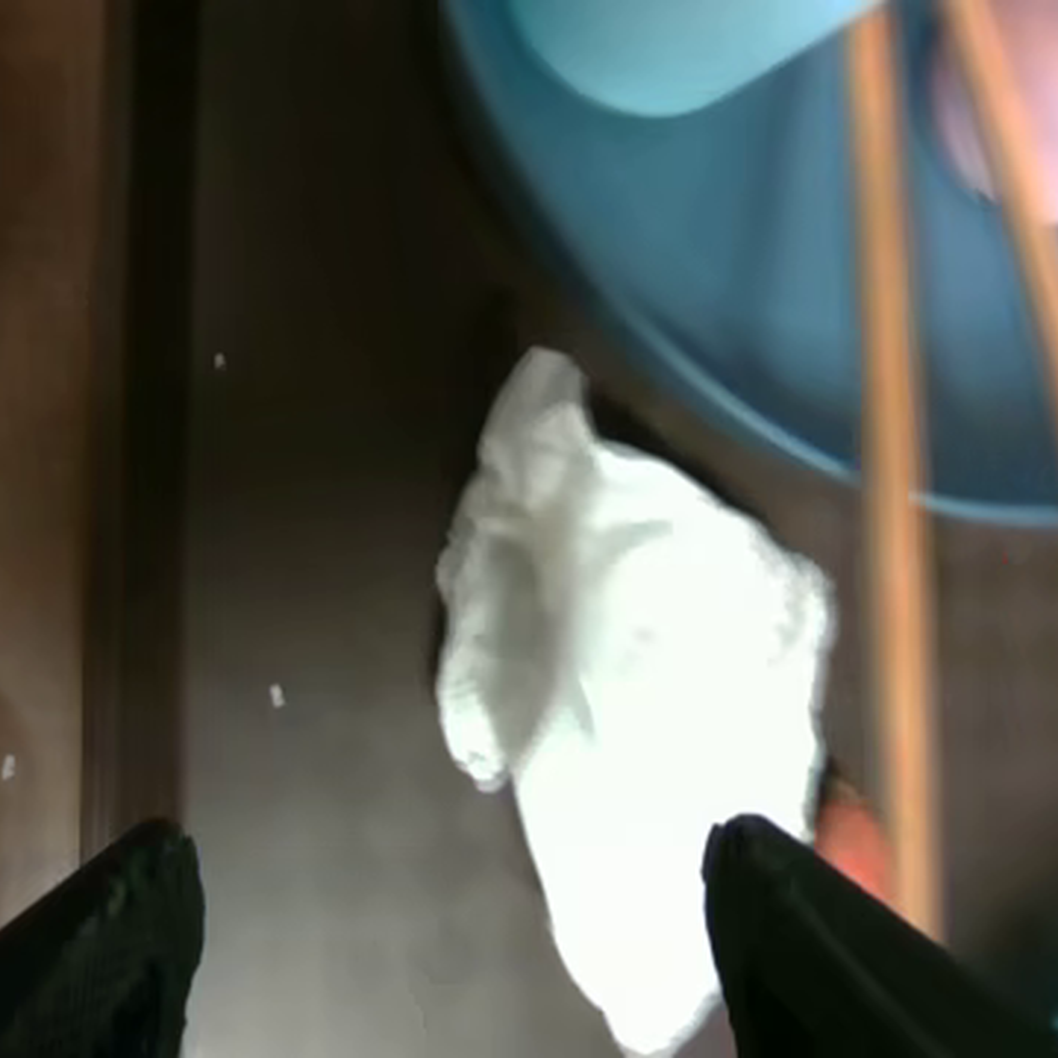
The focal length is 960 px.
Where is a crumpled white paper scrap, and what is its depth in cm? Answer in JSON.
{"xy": [653, 700], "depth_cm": 15.9}
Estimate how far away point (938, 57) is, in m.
0.203
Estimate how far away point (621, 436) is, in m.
0.187
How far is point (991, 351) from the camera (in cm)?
19.8
